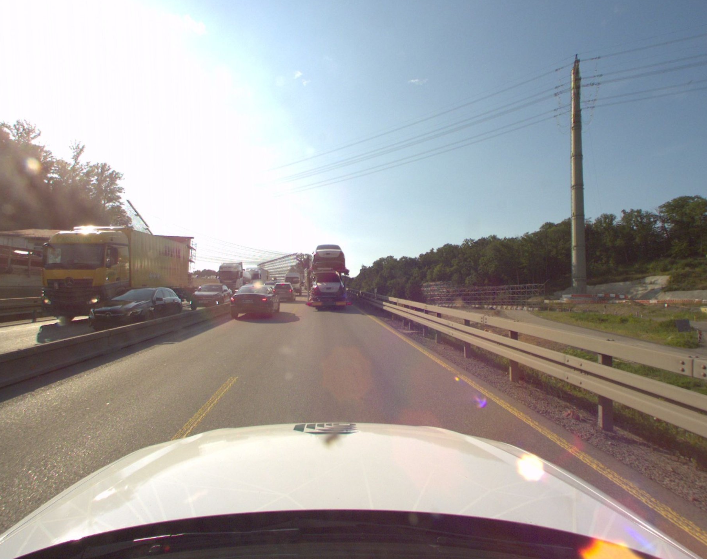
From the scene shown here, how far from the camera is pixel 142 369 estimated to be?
645 centimetres

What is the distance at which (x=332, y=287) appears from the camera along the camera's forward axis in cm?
2084

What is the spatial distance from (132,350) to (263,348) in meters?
3.00

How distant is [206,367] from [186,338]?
4.20 m

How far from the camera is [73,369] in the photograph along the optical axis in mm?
6483

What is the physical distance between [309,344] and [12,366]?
5717 millimetres

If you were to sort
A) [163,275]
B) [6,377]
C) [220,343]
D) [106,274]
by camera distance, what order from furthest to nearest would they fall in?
1. [163,275]
2. [106,274]
3. [220,343]
4. [6,377]

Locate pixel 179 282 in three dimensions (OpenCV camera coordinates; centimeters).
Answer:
(-1051, 15, 2194)

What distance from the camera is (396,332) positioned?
11.8 meters

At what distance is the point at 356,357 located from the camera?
25.5 feet

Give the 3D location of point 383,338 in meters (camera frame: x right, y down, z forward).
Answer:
(0.78, 1.59, 10.61)

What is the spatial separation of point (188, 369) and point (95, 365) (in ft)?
6.45

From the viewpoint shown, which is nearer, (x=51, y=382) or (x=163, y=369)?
(x=51, y=382)

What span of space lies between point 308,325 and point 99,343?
7.24 meters

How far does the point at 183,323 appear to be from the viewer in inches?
504

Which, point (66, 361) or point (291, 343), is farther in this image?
point (291, 343)

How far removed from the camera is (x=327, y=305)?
21.1m

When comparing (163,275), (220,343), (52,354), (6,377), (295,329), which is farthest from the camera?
(163,275)

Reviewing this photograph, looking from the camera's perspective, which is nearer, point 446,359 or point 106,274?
point 446,359

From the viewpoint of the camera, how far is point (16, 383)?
550 cm

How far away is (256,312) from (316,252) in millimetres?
6372

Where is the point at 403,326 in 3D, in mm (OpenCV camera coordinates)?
(1711, 1646, 13802)

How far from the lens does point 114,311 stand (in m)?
11.4
